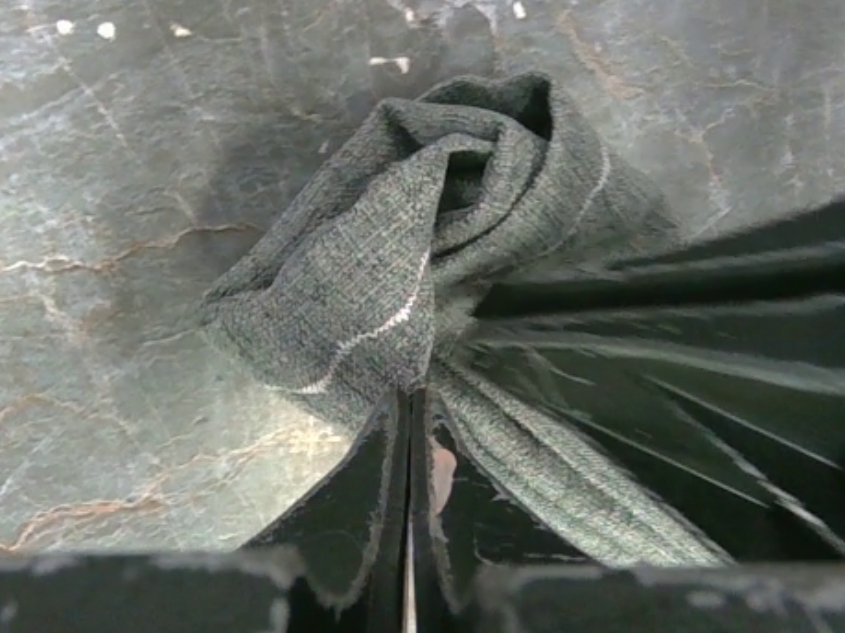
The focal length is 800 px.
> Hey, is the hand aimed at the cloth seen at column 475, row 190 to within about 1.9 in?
Yes.
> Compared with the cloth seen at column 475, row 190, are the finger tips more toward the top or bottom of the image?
Bottom.
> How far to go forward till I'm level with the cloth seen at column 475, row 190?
3.5 cm.
